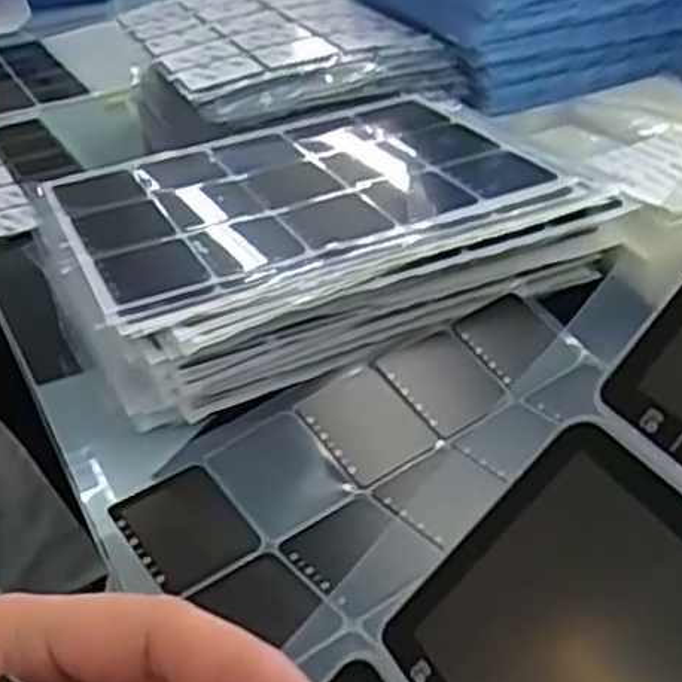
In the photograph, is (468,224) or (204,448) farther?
(468,224)

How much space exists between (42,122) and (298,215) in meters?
0.498

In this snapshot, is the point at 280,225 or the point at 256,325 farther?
the point at 280,225

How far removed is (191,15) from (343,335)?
0.426 metres

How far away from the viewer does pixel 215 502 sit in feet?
1.457

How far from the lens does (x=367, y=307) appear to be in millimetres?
496

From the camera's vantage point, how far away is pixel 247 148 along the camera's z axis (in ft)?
2.116

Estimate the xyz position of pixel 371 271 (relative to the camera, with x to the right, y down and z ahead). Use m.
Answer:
(0.016, -0.036, 0.483)

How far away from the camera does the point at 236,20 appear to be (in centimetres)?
78.5

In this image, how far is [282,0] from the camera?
2.646 ft

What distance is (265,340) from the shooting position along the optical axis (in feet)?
1.555

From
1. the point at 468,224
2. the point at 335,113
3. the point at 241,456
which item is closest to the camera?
the point at 241,456

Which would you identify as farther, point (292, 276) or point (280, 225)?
point (280, 225)

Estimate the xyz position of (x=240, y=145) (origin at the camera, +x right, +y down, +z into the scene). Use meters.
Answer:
(-0.069, -0.134, 0.641)

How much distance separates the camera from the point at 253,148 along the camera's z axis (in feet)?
2.130

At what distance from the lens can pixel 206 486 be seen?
17.35 inches

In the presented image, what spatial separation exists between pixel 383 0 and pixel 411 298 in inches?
16.45

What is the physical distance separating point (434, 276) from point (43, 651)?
0.350 m

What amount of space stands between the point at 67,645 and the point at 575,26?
63.0 cm

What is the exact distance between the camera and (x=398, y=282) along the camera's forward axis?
49.5cm

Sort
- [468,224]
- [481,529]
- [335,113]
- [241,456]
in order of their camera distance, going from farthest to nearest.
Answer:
[335,113] > [468,224] > [241,456] > [481,529]

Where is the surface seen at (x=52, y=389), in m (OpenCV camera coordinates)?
(-0.171, 0.029, 0.549)

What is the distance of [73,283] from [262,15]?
354 millimetres
